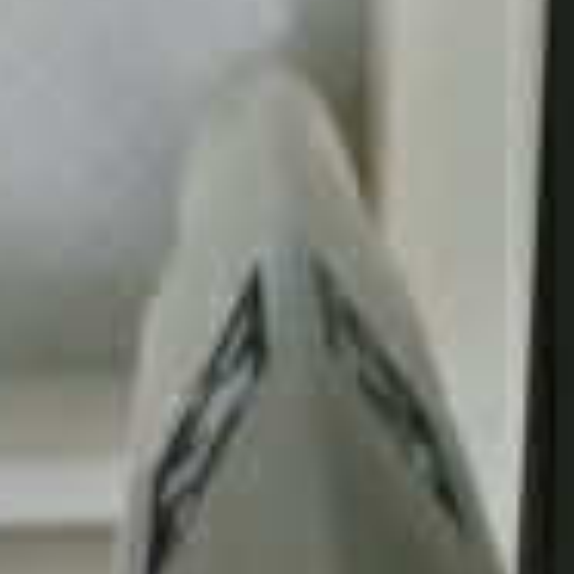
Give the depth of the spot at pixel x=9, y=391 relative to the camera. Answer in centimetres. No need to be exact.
About 19 cm.
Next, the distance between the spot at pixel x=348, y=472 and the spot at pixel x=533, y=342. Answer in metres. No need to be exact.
It's about 0.13 m.
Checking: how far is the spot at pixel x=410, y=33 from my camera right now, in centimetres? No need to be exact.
The depth is 16 cm.
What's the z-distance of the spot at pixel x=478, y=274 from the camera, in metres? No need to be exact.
0.17 m.
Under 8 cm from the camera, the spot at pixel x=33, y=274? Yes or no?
no
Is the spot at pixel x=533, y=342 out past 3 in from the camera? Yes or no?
yes
